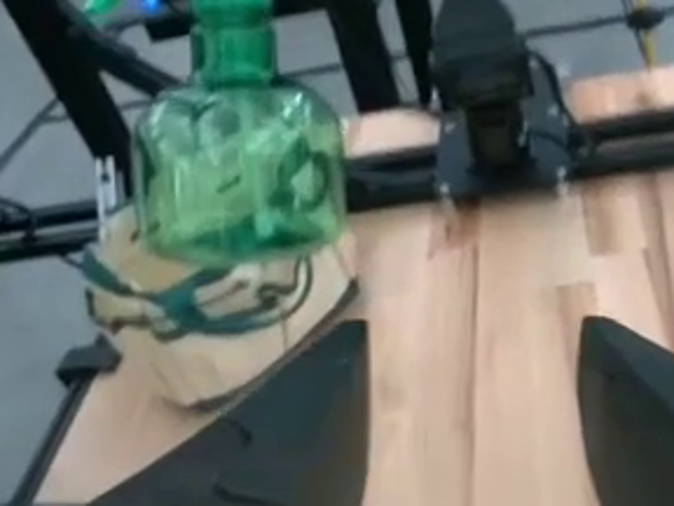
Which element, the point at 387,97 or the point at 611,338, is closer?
the point at 611,338

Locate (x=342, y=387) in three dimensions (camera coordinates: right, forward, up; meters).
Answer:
(0.001, 0.081, -0.014)

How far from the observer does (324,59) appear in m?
3.144

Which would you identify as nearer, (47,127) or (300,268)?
(300,268)

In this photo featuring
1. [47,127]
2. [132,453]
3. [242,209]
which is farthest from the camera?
[47,127]

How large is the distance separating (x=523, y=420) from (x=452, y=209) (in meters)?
0.251

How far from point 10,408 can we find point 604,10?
7.903ft

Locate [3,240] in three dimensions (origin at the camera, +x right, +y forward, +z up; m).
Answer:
(-0.373, 0.894, 0.016)

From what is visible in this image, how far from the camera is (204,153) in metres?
0.297

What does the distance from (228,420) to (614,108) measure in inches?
29.28

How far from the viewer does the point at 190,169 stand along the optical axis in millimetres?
298

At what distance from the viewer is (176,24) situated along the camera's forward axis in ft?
3.905

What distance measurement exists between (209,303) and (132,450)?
0.542 ft

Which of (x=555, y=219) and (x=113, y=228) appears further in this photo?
(x=555, y=219)

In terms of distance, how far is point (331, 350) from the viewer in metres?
0.092

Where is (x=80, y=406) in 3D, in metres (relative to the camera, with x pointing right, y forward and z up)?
(-0.213, 0.665, -0.128)

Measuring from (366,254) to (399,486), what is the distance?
24.8 centimetres

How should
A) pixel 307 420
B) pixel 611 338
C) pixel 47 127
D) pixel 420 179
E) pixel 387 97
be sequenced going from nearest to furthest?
1. pixel 307 420
2. pixel 611 338
3. pixel 420 179
4. pixel 387 97
5. pixel 47 127

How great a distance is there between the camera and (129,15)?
4.014ft

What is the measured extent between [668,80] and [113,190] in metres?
0.572

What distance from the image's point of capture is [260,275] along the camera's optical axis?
0.539 m

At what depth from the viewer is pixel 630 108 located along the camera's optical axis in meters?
0.732

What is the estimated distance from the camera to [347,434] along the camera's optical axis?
0.082 meters
